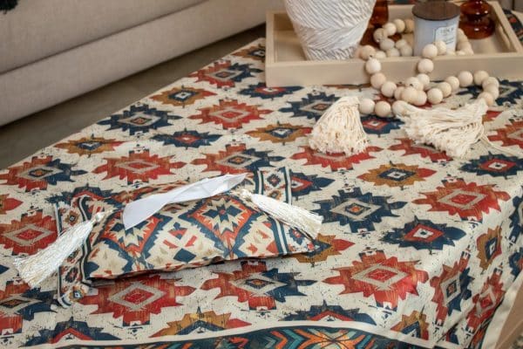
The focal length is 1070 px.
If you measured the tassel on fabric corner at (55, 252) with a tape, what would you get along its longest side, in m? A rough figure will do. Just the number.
0.13
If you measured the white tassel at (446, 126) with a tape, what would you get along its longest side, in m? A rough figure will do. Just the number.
0.12
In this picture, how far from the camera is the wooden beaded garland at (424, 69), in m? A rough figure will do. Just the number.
1.73
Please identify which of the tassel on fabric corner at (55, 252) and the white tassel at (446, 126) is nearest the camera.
tassel on fabric corner
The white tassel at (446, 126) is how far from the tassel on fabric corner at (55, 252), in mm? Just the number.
604
